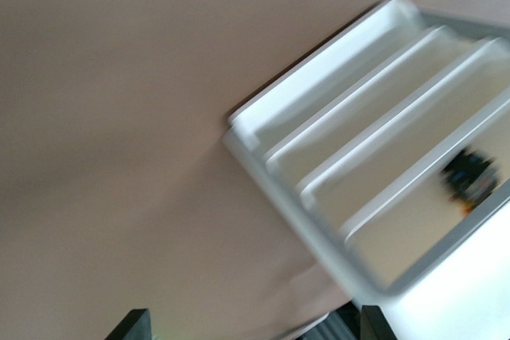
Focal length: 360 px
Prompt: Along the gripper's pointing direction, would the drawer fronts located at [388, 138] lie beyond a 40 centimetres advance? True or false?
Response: false

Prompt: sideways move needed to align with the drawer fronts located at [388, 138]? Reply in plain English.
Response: Compared with the fingertips, the drawer fronts located at [388, 138] sits off to the side by 114 millimetres right.

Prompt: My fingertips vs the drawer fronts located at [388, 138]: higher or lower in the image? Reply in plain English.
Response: In the image, the fingertips appear lower than the drawer fronts located at [388, 138].

